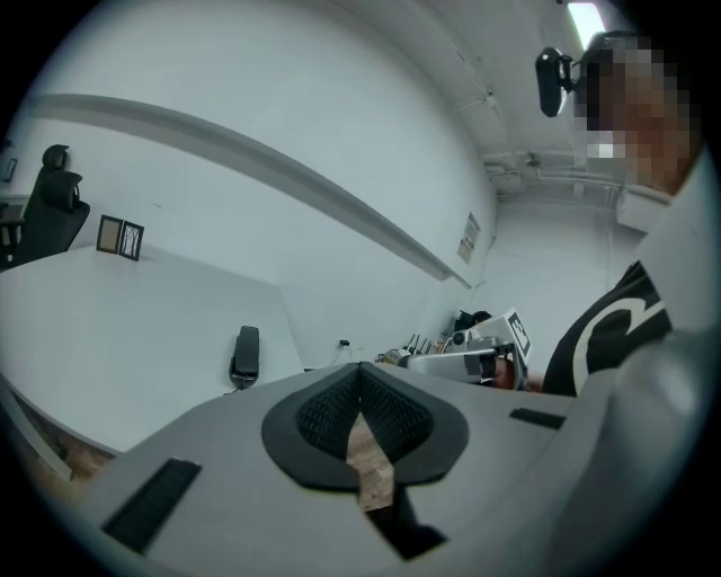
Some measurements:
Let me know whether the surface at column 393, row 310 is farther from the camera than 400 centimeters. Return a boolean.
false

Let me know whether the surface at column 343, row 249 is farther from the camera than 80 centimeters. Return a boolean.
true

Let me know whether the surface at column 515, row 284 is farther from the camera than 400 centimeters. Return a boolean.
false

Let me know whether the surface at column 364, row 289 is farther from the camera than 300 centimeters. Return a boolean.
false

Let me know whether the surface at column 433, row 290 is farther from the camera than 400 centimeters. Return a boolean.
false

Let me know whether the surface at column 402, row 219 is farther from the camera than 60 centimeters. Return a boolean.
true

